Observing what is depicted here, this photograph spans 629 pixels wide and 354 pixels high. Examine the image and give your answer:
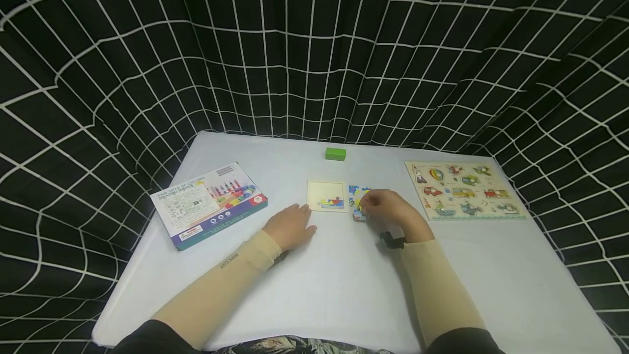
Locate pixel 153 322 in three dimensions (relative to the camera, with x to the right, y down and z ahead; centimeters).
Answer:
(-23.5, 24.4, 35.3)

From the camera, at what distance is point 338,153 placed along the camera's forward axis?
27.86 inches

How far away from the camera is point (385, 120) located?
2.299 feet

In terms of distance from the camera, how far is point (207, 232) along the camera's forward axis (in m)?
0.518

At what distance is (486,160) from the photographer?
78.5 cm

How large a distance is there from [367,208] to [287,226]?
0.216 m

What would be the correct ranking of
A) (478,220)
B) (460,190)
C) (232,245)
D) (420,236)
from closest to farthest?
(420,236), (232,245), (478,220), (460,190)

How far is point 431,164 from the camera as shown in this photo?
29.24 inches

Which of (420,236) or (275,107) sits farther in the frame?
(275,107)

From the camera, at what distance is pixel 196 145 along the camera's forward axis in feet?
2.302

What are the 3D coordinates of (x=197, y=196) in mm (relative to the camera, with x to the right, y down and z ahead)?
(-268, 52, 560)

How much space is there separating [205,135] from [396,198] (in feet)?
1.949

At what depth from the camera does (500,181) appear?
73.0cm

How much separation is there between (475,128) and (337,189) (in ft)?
1.520

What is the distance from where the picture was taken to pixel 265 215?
577 mm

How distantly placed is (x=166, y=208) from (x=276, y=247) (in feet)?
0.952

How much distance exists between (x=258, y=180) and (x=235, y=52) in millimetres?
343

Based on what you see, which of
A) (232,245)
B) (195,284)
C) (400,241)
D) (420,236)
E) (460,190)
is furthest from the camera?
(460,190)

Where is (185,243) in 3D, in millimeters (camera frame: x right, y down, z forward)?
(-265, 157, 498)

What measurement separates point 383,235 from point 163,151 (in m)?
0.643

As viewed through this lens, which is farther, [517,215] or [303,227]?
[517,215]

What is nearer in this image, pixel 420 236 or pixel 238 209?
pixel 420 236

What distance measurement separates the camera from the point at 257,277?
41.8 cm
